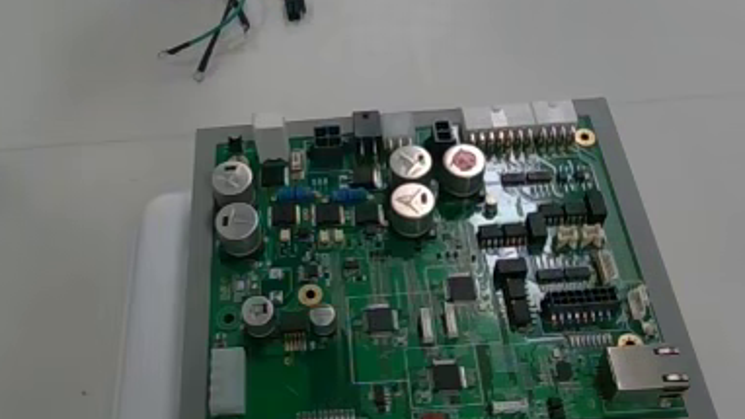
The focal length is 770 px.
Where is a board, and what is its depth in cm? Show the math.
Position in the image: (445, 324)
Edges: (212, 288), (639, 269)
Size in the image = sqrt((639 - 212)**2 + (288 - 269)**2) = 427 px
Actual size ~ 17.0 cm
Depth = focal length * actual size / size in the image = 770 * 17.0 / 427 = 30.7 cm
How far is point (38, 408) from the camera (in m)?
0.43
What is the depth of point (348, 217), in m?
0.33
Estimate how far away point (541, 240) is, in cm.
31.0
